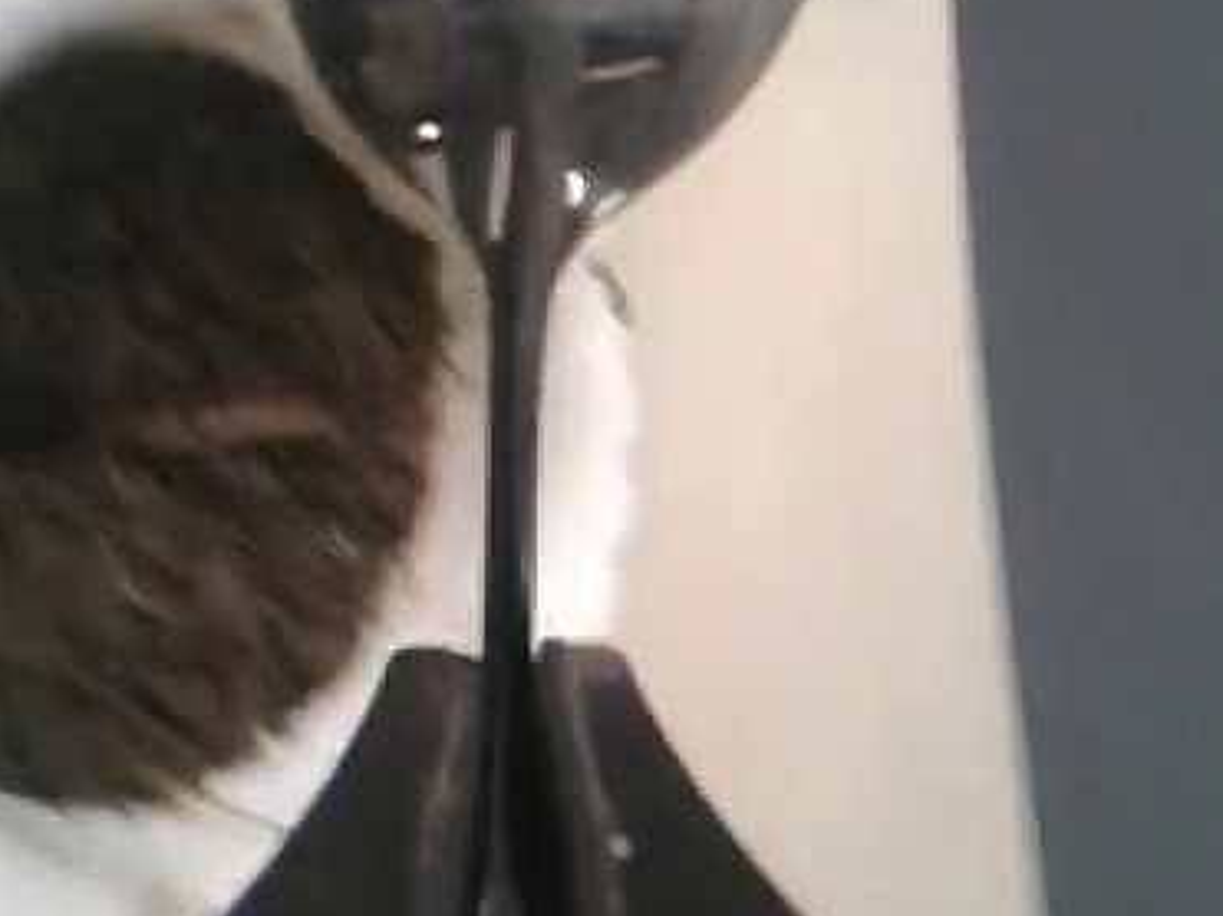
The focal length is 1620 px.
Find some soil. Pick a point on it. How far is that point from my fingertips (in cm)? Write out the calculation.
Where the fingertips would meet: pixel (509, 763), depth ≈ 12.0 cm
Soil: pixel (143, 383), depth ≈ 22.4 cm
Ahead = object depth − fingertip depth = 22.4 − 12.0 = 10.4 cm
Right of the fingertips ≈ -5.1 cm
Down from the fingertips ≈ -2.5 cm
Total distance = √(ahead² + right² + down²) = √(10.4² + (-5.1)² + (-2.5)²) = 11.8 cm
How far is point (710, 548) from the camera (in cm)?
38.5
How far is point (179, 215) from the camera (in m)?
0.222
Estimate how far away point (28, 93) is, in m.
0.204
